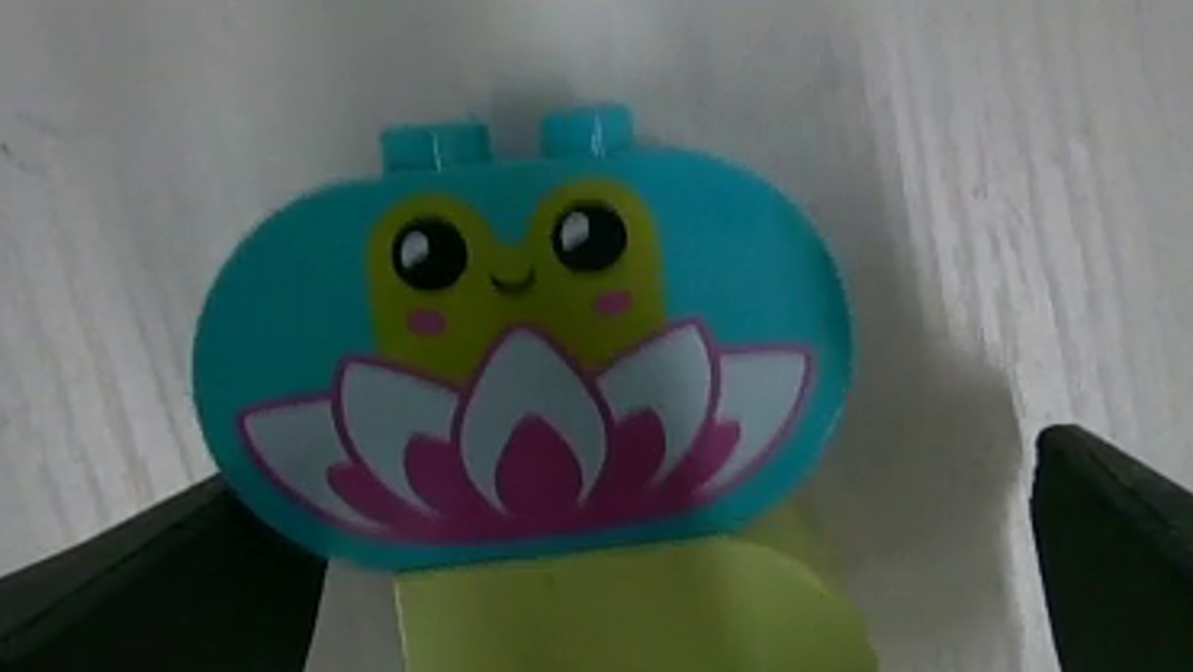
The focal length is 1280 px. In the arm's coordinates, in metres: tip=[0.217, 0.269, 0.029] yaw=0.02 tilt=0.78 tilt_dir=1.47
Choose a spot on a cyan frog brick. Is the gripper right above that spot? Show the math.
Cyan frog brick: at (519, 361)
Spot straight below the gripper: (679, 462)
Gap right in the image ≈ -0.017 m
Gap up in the image ≈ 0.016 m
Image right, in the arm's axes = (cos(yaw), sin(yaw)) = (cos(0.02), sin(0.02)) = (1.000, 0.020)
Image up, in the arm's axes = (-sin(yaw), cos(yaw)) = (-0.020, 1.000)
Move = gap right × image right + gap up × image up = -0.017 × (1.000, 0.020) + 0.016 × (-0.020, 1.000) = (-0.017, 0.016) m
New position = tip + move = (0.217, 0.269) + (-0.017, 0.016) = (0.200, 0.285) m
Distance to move = √((-0.017)² + 0.016²) = 0.023 m
Lined up (within 0.02 m)? 0.023 ≥ 0.02, so no
